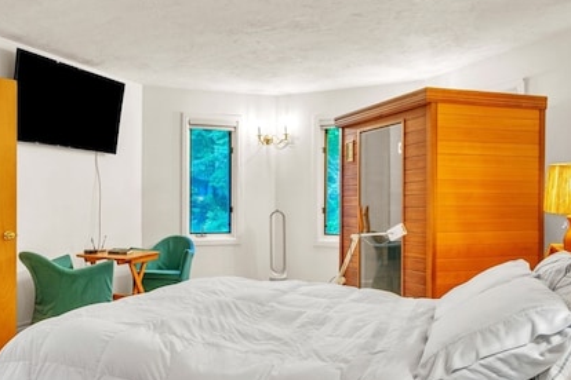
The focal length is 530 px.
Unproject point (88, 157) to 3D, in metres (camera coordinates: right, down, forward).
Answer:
(-1.97, -0.33, 5.19)

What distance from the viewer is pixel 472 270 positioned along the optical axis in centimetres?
386

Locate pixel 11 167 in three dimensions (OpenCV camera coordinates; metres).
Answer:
(-2.10, -0.18, 3.91)

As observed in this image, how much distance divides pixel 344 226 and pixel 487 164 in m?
1.50

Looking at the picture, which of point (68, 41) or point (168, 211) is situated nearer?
point (68, 41)

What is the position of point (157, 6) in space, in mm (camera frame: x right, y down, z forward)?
(-859, -1235, 3555)

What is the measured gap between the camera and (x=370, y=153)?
464 centimetres

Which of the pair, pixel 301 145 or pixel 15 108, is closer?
pixel 15 108

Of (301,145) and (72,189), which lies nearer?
(72,189)

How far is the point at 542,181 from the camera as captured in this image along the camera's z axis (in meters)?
4.03

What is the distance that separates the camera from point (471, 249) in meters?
3.86

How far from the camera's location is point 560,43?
4.48m

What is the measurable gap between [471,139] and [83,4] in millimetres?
2786

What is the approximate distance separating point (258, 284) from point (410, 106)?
1.80 meters

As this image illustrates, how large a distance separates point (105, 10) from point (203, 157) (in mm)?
2973

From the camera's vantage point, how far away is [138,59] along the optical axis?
16.0 ft

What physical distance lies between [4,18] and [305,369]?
3370mm

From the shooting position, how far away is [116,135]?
17.8 ft

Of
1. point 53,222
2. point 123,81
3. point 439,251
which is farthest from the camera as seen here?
point 123,81

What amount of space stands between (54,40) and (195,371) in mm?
3478

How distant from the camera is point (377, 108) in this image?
14.4 ft

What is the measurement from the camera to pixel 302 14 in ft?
12.5

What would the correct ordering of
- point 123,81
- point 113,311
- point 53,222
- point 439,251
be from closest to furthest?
point 113,311 < point 439,251 < point 53,222 < point 123,81
